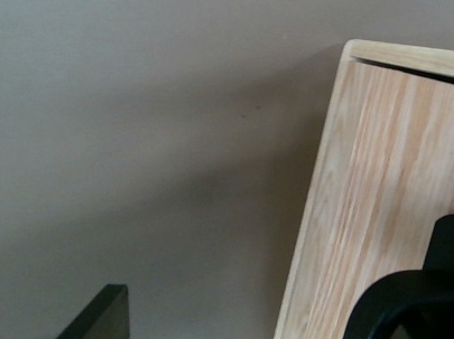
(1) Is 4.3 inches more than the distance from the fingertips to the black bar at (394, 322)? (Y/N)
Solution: Y.
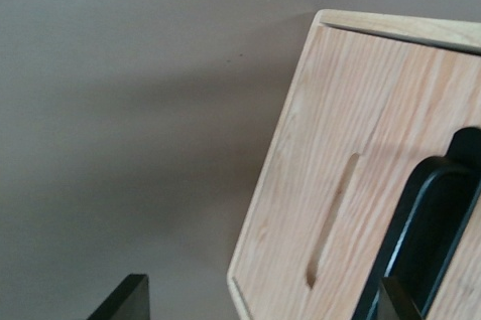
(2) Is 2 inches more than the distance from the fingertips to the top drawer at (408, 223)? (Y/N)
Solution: N.
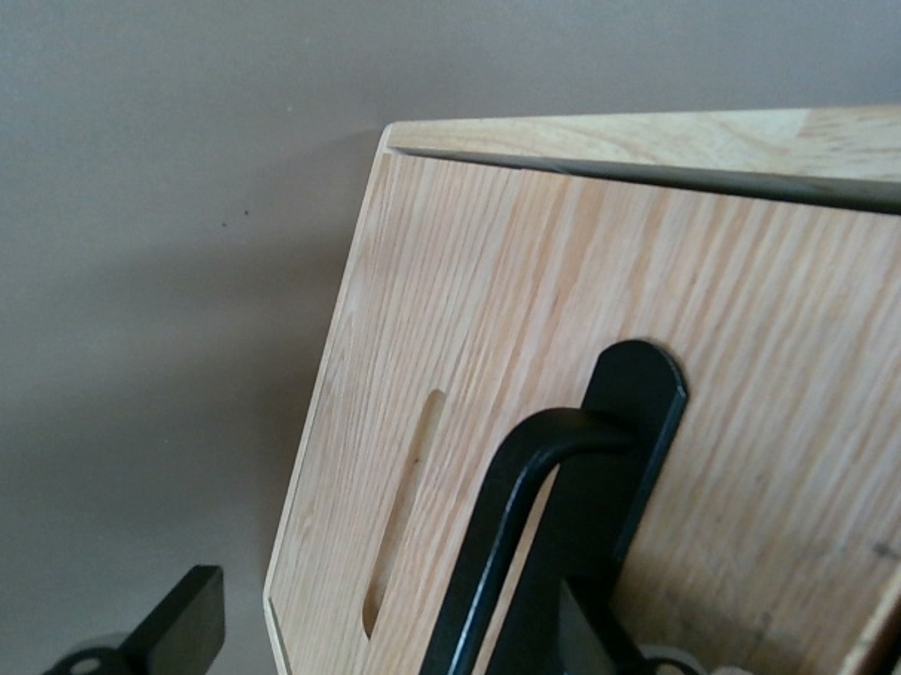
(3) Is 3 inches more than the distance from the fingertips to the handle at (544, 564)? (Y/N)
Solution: Y.
